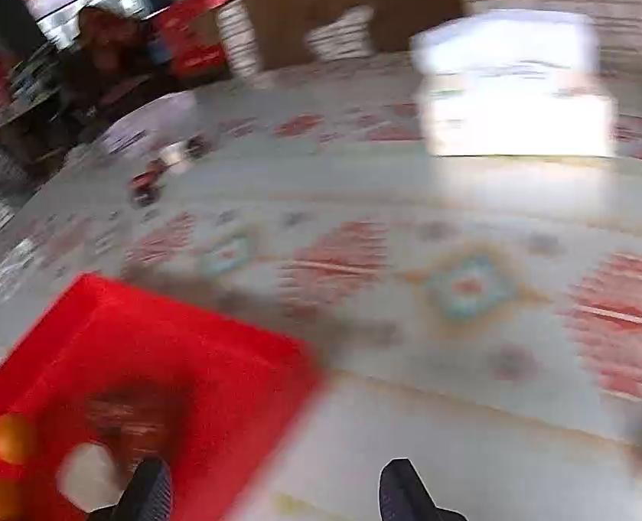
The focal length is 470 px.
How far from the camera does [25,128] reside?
3332 millimetres

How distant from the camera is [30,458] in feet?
0.81

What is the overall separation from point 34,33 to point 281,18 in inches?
199.60

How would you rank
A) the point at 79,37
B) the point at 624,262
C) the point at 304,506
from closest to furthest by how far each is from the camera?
the point at 304,506 → the point at 624,262 → the point at 79,37

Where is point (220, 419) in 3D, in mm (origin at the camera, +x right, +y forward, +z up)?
(-52, 229, -82)

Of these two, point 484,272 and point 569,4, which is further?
point 569,4

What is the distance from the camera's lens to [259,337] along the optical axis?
22.7 centimetres

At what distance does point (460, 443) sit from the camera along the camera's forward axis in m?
0.18

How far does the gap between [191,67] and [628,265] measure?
2.78 meters

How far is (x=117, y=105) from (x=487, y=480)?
134.03 inches

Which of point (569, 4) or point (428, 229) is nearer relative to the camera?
point (428, 229)

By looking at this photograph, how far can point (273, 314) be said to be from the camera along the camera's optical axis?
11.15 inches

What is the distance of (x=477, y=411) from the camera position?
194 millimetres

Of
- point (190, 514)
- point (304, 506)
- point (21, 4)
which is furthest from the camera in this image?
point (21, 4)

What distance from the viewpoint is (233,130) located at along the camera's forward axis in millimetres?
560

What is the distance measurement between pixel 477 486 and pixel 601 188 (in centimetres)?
22.2

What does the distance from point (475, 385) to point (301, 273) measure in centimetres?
14.0

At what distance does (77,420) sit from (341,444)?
0.589 feet

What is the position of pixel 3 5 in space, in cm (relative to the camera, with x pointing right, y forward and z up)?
(-333.9, 381.5, 307.7)

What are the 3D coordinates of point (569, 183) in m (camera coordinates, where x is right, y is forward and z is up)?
(0.172, 0.293, 0.059)

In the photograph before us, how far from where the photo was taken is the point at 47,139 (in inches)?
132.75

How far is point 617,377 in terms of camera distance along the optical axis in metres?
0.18

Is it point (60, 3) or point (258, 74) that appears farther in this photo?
point (60, 3)
